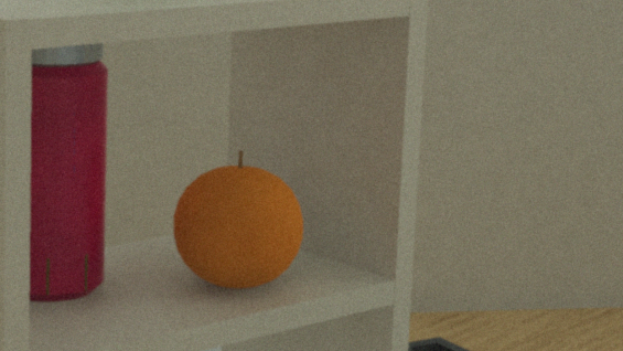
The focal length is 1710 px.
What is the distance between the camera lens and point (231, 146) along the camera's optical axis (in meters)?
1.14

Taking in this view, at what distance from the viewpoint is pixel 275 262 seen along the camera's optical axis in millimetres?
986

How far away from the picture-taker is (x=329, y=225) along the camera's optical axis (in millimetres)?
1077

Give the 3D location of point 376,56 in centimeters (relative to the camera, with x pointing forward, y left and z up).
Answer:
(102.8, -3.9, 7.1)

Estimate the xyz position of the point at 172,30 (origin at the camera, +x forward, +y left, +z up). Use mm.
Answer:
(883, 72, 75)

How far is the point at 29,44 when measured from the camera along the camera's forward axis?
82.2cm

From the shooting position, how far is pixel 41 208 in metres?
0.95

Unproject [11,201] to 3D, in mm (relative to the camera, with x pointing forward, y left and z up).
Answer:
(833, 147, -13)

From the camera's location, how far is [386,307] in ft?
3.44

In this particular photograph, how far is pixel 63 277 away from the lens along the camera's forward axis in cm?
95.9

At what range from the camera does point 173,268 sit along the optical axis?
104.3 cm

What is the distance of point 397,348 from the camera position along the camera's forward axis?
3.456 ft
